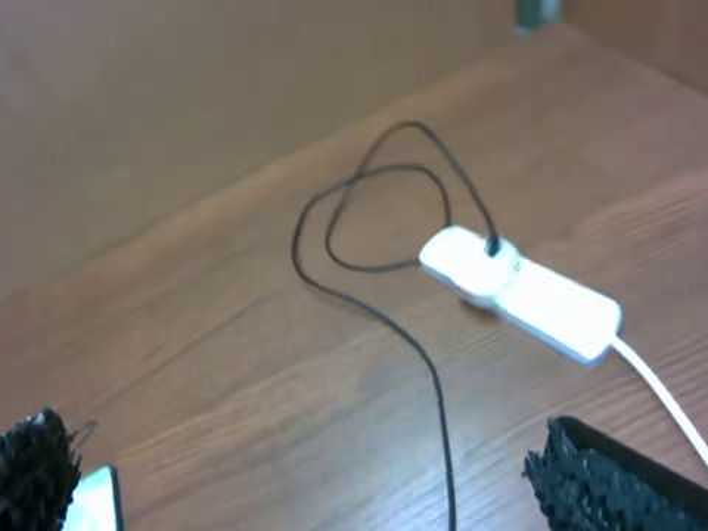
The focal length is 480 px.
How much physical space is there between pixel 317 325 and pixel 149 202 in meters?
0.39

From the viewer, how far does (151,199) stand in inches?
29.73

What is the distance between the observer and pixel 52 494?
81 mm

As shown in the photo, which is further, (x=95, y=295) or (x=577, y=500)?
(x=95, y=295)

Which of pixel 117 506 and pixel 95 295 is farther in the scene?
pixel 95 295

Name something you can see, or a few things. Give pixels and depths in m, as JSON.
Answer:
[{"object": "power strip", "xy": [521, 295], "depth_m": 0.493}]

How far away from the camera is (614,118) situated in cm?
64.3

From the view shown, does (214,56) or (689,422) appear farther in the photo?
(214,56)

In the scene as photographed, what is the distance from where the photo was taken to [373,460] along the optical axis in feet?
1.53

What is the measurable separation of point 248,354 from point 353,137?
0.39m

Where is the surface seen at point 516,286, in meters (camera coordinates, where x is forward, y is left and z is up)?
(0.498, -0.163, -0.022)

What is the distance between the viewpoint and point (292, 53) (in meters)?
0.69

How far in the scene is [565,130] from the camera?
2.147 feet

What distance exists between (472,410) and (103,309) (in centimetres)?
54.9

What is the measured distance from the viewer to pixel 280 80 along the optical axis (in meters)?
0.71

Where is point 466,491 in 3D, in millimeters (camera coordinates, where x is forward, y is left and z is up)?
(429, -98, -199)

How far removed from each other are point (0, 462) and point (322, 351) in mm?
490

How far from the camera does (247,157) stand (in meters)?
0.77
